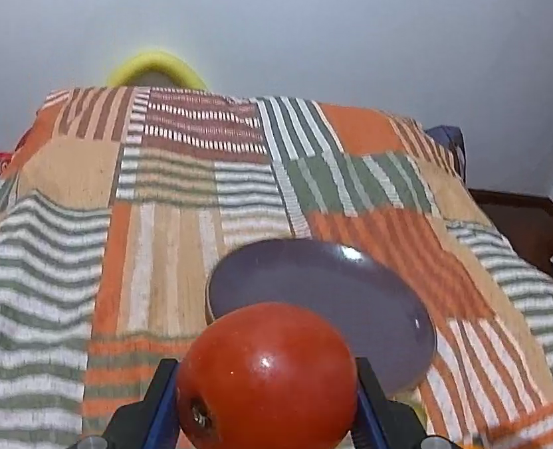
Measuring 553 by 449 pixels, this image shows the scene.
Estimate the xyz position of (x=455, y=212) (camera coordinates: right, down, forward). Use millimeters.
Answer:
(255, -21, 544)

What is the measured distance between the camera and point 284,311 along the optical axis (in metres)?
0.10

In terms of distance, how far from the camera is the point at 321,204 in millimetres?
485

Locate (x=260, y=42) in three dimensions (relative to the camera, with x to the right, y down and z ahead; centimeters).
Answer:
(-4.9, -61.2, 127.2)

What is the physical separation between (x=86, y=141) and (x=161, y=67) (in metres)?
0.86

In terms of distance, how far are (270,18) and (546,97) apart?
1369 millimetres

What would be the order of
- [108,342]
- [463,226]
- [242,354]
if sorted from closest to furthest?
1. [242,354]
2. [108,342]
3. [463,226]

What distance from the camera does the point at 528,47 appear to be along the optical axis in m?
1.43

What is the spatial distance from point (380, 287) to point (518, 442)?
0.19 m

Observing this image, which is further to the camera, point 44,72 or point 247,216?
point 44,72

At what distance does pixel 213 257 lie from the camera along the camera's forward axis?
390mm

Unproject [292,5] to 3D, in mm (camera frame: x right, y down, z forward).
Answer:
(55, -728, 1217)

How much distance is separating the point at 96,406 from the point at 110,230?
19.4cm

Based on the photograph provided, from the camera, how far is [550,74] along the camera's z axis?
60.02 inches

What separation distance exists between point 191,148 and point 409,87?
1.22m

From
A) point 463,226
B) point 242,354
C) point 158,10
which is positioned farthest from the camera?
point 158,10

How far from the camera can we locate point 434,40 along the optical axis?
136.9 cm

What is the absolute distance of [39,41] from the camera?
1075 millimetres

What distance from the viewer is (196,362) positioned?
9.1 cm

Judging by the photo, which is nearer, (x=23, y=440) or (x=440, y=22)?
(x=23, y=440)

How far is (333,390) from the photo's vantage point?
0.09 metres

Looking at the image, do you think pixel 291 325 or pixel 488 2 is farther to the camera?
pixel 488 2

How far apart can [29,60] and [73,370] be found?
127.3cm
